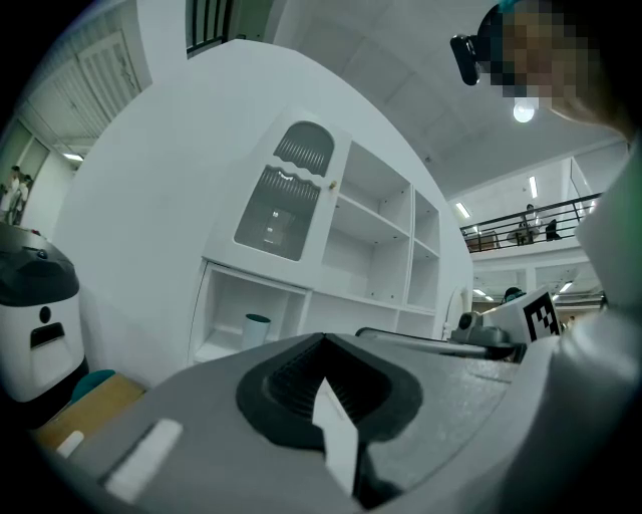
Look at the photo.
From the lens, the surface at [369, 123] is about 0.977 meters away.
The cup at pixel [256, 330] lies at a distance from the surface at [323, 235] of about 0.326 meters.
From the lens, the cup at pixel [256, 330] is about 0.371 meters away.
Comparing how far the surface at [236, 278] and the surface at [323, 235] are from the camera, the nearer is the surface at [323, 235].
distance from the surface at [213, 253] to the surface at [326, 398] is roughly 0.778 meters
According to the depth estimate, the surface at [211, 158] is 0.519 meters from the camera.
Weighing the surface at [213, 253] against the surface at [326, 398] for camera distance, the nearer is the surface at [213, 253].
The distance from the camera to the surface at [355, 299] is 0.465 meters.
